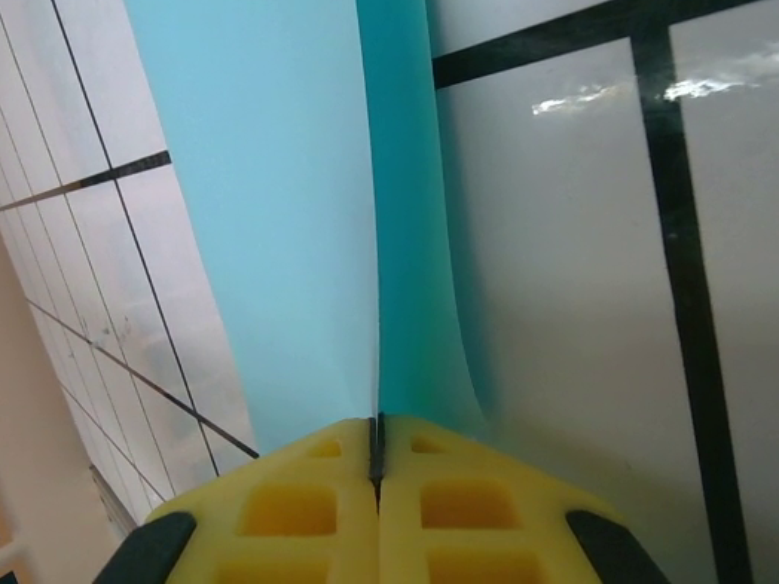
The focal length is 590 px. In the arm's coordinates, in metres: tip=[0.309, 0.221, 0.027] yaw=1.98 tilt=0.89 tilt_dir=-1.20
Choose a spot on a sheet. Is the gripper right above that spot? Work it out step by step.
Sheet: pixel (263, 138)
Spot straight below the gripper: (447, 406)
Gap right in the image ≈ -0.045 m
Gap up in the image ≈ 0.039 m
Image right, in the arm's axes = (cos(yaw), sin(yaw)) = (cos(1.98), sin(1.98)) = (-0.398, 0.917)
Image up, in the arm's axes = (-sin(yaw), cos(yaw)) = (-0.917, -0.398)
Move = gap right × image right + gap up × image up = -0.045 × (-0.398, 0.917) + 0.039 × (-0.917, -0.398) = (-0.018, -0.057) m
Goal = tip + move = (0.309, 0.221) + (-0.018, -0.057) = (0.291, 0.164) m
Distance to move = √((-0.018)² + (-0.057)²) = 0.060 m
Lined up (within 0.02 m)? 0.060 ≥ 0.02, so no
